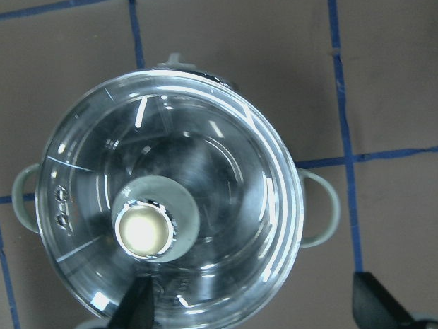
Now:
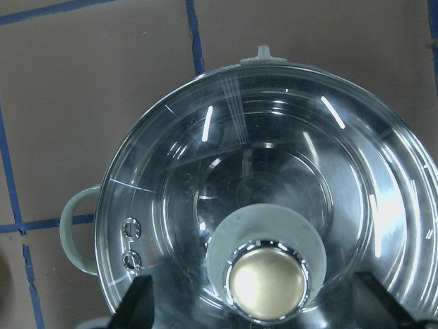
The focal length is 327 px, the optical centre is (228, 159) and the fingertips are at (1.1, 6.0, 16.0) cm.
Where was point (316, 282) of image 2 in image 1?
[187, 233]
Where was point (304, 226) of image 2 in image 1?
[181, 193]
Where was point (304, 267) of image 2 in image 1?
[175, 221]
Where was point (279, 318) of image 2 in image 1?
[150, 257]
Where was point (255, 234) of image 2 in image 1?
[144, 195]
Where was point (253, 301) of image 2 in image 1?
[136, 242]
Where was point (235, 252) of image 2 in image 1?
[125, 206]
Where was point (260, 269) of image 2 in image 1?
[142, 220]
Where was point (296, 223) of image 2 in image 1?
[176, 190]
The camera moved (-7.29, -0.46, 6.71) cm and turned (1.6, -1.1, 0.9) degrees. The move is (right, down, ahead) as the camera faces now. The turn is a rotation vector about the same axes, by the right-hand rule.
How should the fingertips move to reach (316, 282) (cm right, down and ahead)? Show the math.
Match in image 1: (187, 233)
Lens distortion: small
With the camera's turn undone = (187, 233) rotated by (-1.6, 1.1, -0.9) degrees = (194, 243)
Parallax in x = 194 - 316 = -122 px
Pixels from centre = 194 - 228 = -34 px
Depth = (focal length × move right - pixels from centre × move ahead) / parallax = (327 × (-7.29) - (-34) × 6.71) / (-122) = (-2383.83 - (-228.14)) / (-122) = -2155.69 / (-122) = 17.7 cm
Right of the camera = (x - centre x) × depth / focal length = (316 - 228) × 17.7 / 327 = 4.8 cm
Down from the camera = (y - centre y) × depth / focal length = (282 - 159) × 17.7 / 327 = 6.7 cm
From the fingertips = (right, down, depth) - fingertips = (4.8, 6.7, 17.7) - (1.1, 6.0, 16.0) = (3.7, 0.7, 1.7) cm
Is that point where the fingertips would close? no
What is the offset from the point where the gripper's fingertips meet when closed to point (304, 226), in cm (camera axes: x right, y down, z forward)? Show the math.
Match in image 1: (181, 193)
Lens distortion: small
With the camera's turn undone = (181, 193) rotated by (-1.6, 1.1, -0.9) degrees = (188, 203)
Parallax in x = 188 - 304 = -116 px
Pixels from centre = 188 - 228 = -40 px
Depth = (focal length × move right - pixels from centre × move ahead) / parallax = (327 × (-7.29) - (-40) × 6.71) / (-116) = (-2383.83 - (-268.4)) / (-116) = -2115.43 / (-116) = 18.2 cm
Right of the camera = (x - centre x) × depth / focal length = (304 - 228) × 18.2 / 327 = 4.2 cm
Down from the camera = (y - centre y) × depth / focal length = (226 - 159) × 18.2 / 327 = 3.7 cm
From the fingertips = (right, down, depth) - fingertips = (4.2, 3.7, 18.2) - (1.1, 6.0, 16.0) = (3.1, -2.3, 2.2) cm
Is that point where the fingertips would close? no
